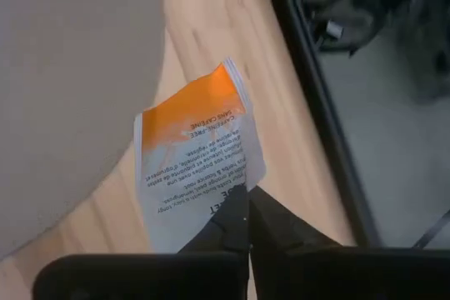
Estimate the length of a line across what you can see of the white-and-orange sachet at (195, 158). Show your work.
Physical span ≈ 5.6 cm
Endpoints: (136, 174), (259, 142)
Apparent span = √((259 - 136)² + (174 - 142)²) = 127 px
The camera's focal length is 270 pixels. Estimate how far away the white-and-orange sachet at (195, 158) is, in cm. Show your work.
Depth = focal length · physical span / apparent span = 270 · 5.6 / 127 = 11.9 cm
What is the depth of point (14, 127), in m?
0.161
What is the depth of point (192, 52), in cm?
23.3
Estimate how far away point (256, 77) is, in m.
0.264
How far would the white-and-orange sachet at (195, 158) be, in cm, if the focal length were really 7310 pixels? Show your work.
Depth = focal length · physical span / apparent span = 7310 · 5.6 / 127 = 322.3 cm
